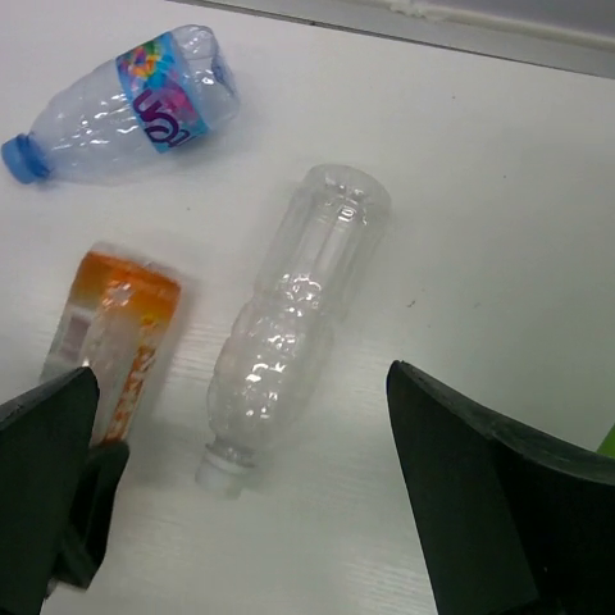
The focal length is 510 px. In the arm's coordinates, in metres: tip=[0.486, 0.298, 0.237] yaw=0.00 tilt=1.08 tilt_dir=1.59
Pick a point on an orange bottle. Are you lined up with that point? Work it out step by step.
Orange bottle: at (123, 300)
Where the gripper would land, going straight down: (259, 397)
Gap right in the image ≈ -0.079 m
Gap up in the image ≈ 0.056 m
Image right, in the arm's axes = (cos(yaw), sin(yaw)) = (cos(0.00), sin(0.00)) = (1.000, 0.000)
Image up, in the arm's axes = (-sin(yaw), cos(yaw)) = (0.000, 1.000)
Move = gap right × image right + gap up × image up = -0.079 × (1.000, 0.000) + 0.056 × (0.000, 1.000) = (-0.079, 0.056) m
New position = tip + move = (0.486, 0.298) + (-0.079, 0.056) = (0.407, 0.354) m
Distance to move = √((-0.079)² + 0.056²) = 0.097 m
Lined up (within 0.02 m)? 0.097 ≥ 0.02, so no
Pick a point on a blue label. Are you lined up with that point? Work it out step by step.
Blue label: at (151, 69)
Where the gripper would land, going straight down: (259, 397)
Gap right in the image ≈ -0.064 m
Gap up in the image ≈ 0.198 m
Image right, in the arm's axes = (cos(yaw), sin(yaw)) = (cos(0.00), sin(0.00)) = (1.000, 0.000)
Image up, in the arm's axes = (-sin(yaw), cos(yaw)) = (0.000, 1.000)
Move = gap right × image right + gap up × image up = -0.064 × (1.000, 0.000) + 0.198 × (0.000, 1.000) = (-0.064, 0.198) m
New position = tip + move = (0.486, 0.298) + (-0.064, 0.198) = (0.422, 0.496) m
Distance to move = √((-0.064)² + 0.198²) = 0.208 m
Lined up (within 0.02 m)? 0.208 ≥ 0.02, so no
